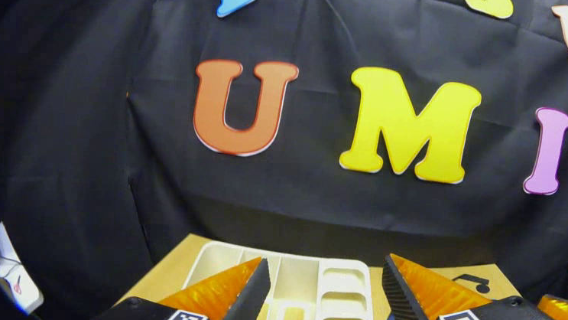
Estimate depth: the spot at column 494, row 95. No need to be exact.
approximately 46 centimetres
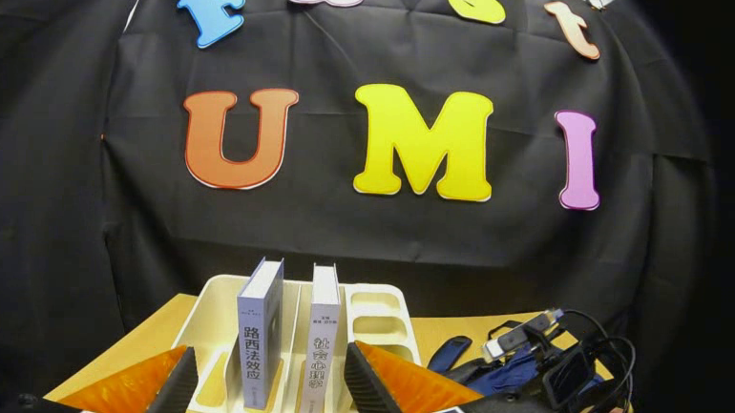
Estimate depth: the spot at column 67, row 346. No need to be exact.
approximately 43 centimetres
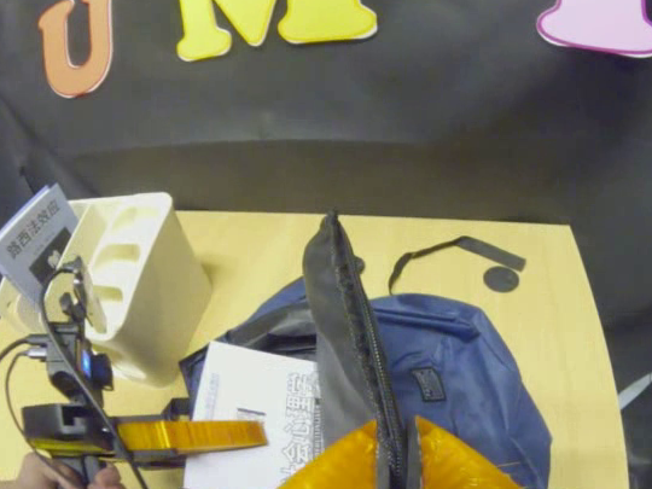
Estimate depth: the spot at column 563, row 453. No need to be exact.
approximately 31 centimetres
